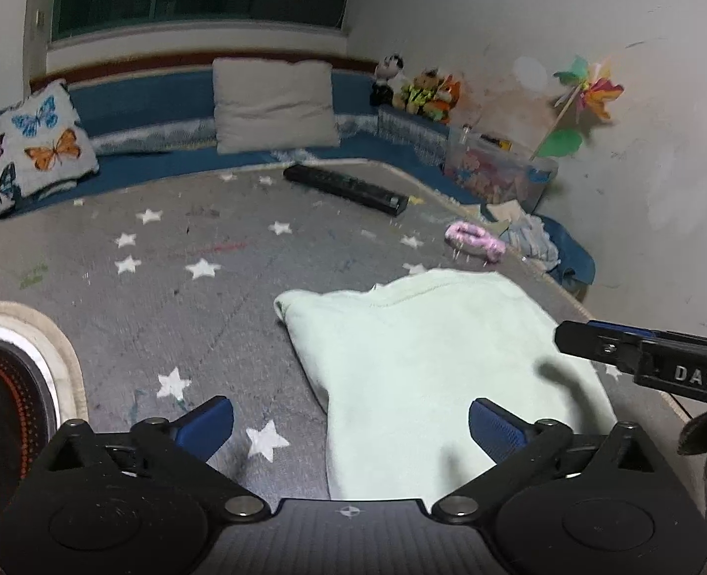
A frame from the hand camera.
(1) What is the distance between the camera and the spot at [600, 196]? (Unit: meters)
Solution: 1.156
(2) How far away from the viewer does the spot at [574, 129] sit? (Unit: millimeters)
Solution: 1089
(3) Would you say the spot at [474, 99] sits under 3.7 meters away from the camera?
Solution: yes
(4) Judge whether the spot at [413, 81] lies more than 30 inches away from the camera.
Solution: yes
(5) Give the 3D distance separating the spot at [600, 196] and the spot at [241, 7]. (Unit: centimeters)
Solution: 239.8
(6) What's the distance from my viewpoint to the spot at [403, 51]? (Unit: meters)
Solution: 1.847
